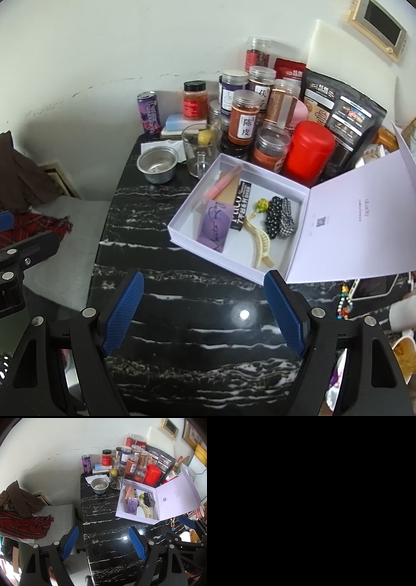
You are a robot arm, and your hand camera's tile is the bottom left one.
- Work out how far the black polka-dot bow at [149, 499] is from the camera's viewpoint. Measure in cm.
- 41.9cm.
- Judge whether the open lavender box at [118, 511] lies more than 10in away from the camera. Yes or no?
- Yes.
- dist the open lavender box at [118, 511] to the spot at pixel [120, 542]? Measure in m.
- 0.141m.
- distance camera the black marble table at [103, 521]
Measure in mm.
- 375mm.
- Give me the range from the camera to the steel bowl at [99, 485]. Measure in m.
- 0.481m.
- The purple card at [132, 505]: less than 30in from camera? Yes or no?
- Yes.
